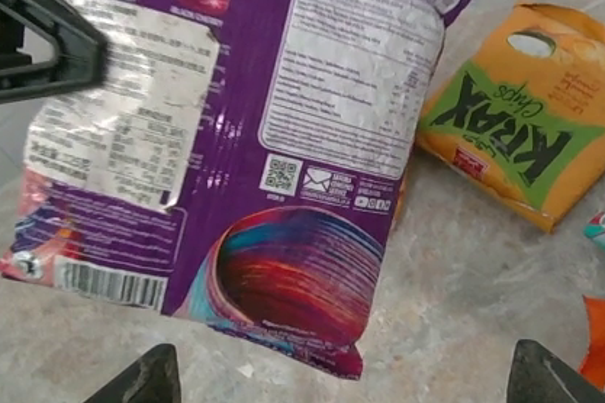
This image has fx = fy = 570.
If this camera image were flipped horizontally twice, which side of the purple packet at [227, 136] would the Krax packet at [546, 115] be on: left or right?
=> right
If the purple packet at [227, 136] were in the middle of the frame, which direction, right or left, would the camera turn to put the Krax packet at [546, 115] there instead?
=> right
With a depth crop keeping only points farther than some threshold, which of the purple packet at [227, 136] or the Krax packet at [546, 115] could be kept while the other is removed?
=> the Krax packet
Which wording, farther from or closer to, turns 'the Krax packet at [546, 115] is ___ the lens than the purple packet at [227, 136]' into an incorrect statement?
=> closer to
